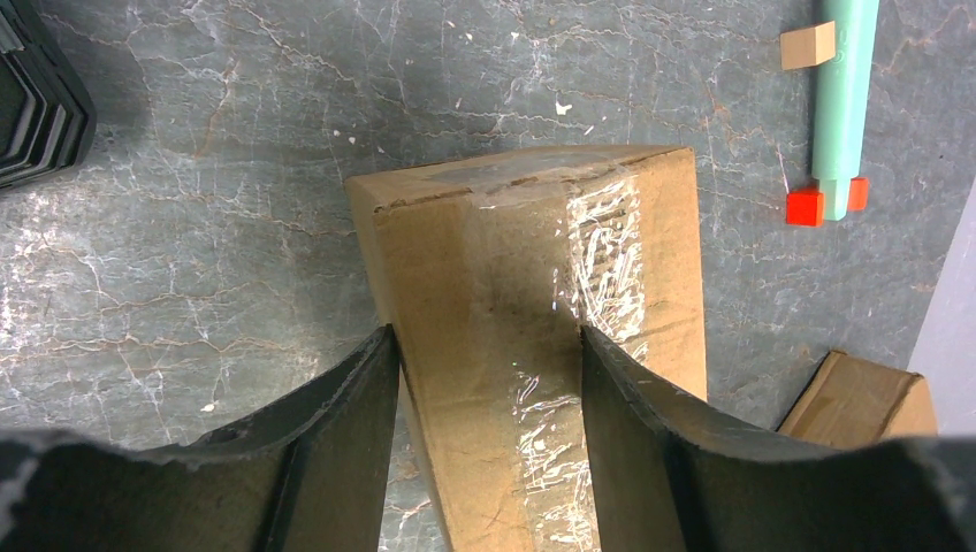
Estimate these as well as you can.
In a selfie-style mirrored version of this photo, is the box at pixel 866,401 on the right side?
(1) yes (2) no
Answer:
2
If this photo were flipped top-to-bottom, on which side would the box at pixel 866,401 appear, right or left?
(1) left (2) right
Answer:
2
